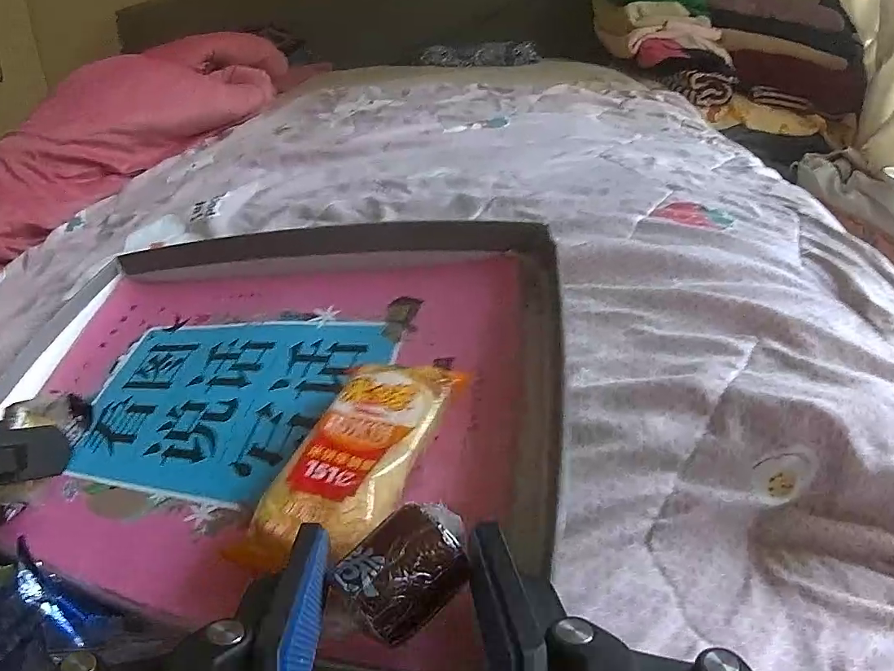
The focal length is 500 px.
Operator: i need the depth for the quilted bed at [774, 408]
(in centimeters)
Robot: 15
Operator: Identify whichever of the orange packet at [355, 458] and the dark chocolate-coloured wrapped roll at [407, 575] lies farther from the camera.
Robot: orange packet
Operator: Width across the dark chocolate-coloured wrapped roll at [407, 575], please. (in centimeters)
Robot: 4
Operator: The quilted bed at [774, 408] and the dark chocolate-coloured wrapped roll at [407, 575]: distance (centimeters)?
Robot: 15
